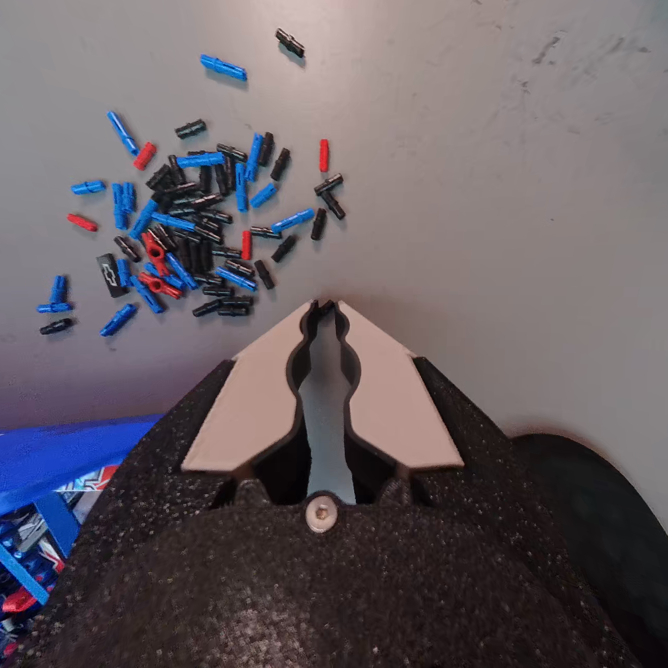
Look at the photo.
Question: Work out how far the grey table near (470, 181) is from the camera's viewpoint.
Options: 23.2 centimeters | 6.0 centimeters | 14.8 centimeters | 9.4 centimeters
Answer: 14.8 centimeters

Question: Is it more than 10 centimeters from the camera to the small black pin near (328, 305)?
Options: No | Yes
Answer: Yes

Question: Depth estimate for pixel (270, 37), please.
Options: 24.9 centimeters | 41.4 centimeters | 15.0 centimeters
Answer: 15.0 centimeters

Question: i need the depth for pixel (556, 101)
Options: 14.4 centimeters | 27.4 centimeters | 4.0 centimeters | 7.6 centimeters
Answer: 14.4 centimeters

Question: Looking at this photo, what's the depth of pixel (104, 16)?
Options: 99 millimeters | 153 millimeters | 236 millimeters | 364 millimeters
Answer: 153 millimeters

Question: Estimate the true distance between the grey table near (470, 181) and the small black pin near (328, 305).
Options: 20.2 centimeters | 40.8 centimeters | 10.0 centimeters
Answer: 10.0 centimeters

